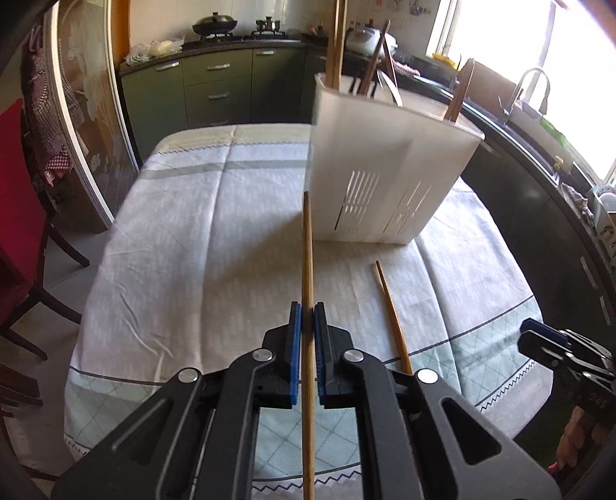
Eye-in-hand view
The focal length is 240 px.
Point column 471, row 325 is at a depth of 0.21 m.
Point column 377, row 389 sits 0.06 m from the camera.
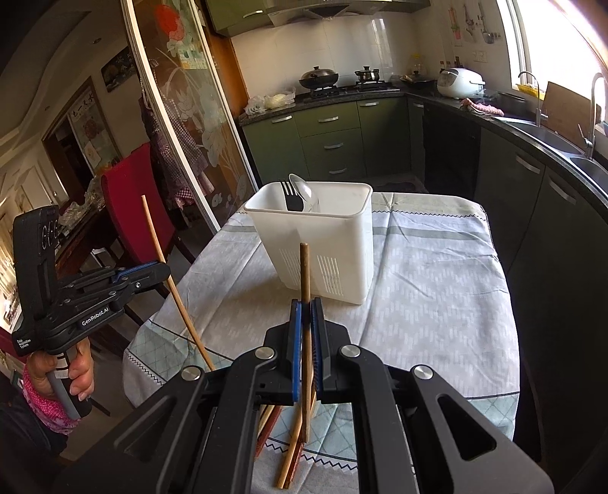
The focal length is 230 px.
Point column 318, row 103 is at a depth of 1.43 m.
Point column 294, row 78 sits 1.68 m from the camera.
